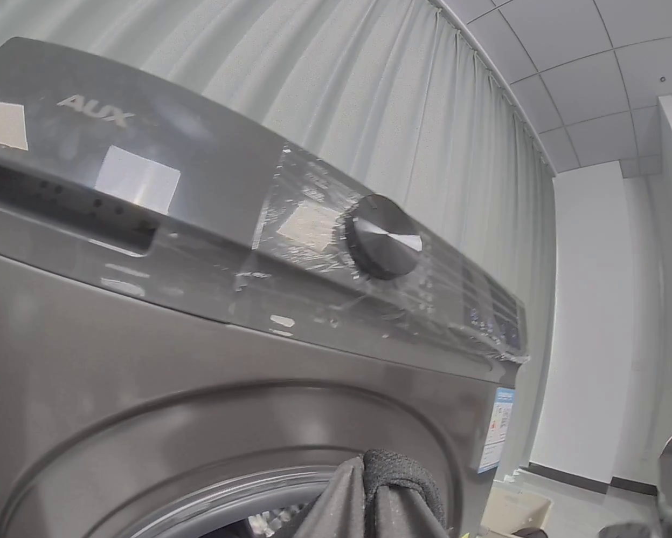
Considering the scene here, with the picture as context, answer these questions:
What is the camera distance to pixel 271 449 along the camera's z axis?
0.152m

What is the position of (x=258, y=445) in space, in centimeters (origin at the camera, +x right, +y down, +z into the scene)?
(-5.0, 10.6, 14.8)

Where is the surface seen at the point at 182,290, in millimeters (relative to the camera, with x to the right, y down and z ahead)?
(-74, 8, 128)

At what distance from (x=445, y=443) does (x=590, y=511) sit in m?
2.025

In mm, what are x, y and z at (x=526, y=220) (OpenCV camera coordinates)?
(1335, -386, 1735)

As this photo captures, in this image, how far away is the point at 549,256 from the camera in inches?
77.95

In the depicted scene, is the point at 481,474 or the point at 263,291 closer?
the point at 263,291

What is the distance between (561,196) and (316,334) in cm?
314.3

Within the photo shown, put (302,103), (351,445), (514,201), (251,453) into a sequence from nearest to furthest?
(251,453) → (351,445) → (302,103) → (514,201)

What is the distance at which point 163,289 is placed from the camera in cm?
12.4

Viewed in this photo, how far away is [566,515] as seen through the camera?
887mm

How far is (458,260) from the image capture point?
0.859ft

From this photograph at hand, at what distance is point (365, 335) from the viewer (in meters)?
0.182

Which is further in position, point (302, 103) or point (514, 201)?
point (514, 201)

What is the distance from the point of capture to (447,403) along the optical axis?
22.8 centimetres

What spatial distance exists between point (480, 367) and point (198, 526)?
0.934ft

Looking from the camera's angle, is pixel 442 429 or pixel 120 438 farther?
pixel 442 429

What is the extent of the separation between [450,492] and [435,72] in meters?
1.734

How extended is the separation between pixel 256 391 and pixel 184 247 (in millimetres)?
88

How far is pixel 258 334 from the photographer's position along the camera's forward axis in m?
0.146

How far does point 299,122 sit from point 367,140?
25.8 centimetres

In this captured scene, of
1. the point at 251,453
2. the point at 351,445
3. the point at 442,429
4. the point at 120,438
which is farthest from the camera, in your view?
the point at 442,429

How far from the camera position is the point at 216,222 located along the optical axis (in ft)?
0.438
